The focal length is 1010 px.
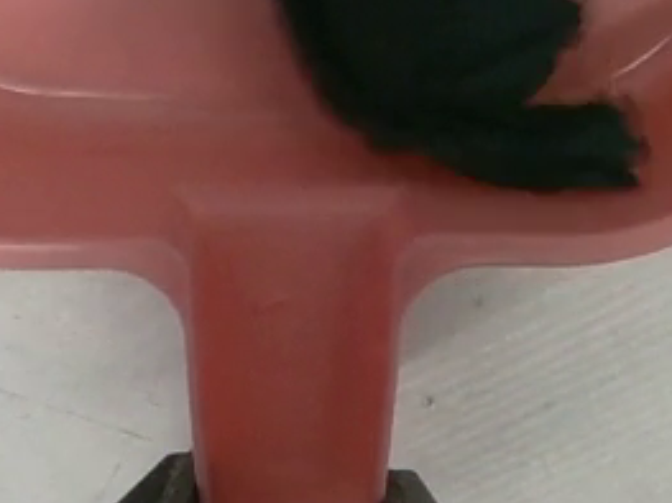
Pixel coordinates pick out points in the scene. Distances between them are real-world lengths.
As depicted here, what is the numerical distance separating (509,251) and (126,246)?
0.149 feet

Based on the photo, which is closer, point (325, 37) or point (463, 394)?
point (325, 37)

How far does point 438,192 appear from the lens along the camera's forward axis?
128mm

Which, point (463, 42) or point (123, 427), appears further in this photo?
point (123, 427)

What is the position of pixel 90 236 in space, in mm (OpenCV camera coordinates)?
(-29, -2, 118)

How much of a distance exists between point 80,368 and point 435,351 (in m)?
0.058

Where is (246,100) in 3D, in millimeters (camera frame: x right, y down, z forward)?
(-12, -20, 141)

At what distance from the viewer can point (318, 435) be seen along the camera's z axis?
130 millimetres

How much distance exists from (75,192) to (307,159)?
3.0 centimetres

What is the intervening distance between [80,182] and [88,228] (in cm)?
1.1

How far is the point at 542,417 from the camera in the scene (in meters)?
0.174

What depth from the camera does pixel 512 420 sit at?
173mm

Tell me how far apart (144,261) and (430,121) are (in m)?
0.038

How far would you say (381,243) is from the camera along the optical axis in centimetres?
12.2

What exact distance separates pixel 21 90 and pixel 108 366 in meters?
0.048

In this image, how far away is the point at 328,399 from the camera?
12.8 centimetres

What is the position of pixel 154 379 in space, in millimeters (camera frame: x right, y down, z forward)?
(-30, 21, 165)

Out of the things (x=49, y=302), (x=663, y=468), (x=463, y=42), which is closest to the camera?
(x=463, y=42)

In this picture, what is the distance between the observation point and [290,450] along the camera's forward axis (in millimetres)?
130

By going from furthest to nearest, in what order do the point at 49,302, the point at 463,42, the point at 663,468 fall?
the point at 663,468 → the point at 49,302 → the point at 463,42

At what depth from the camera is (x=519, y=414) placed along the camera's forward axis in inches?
6.81

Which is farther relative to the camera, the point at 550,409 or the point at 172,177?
the point at 550,409

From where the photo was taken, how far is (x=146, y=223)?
12.2 cm
